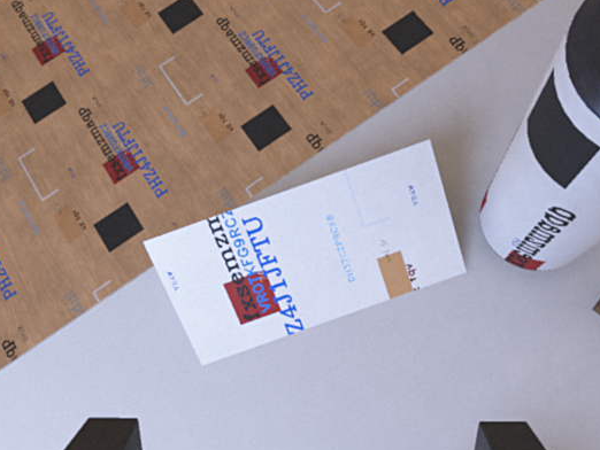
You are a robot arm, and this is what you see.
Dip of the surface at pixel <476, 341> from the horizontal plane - 0°
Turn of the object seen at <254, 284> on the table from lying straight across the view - 18°
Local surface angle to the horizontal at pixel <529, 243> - 90°
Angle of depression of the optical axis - 69°
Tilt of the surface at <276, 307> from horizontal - 33°
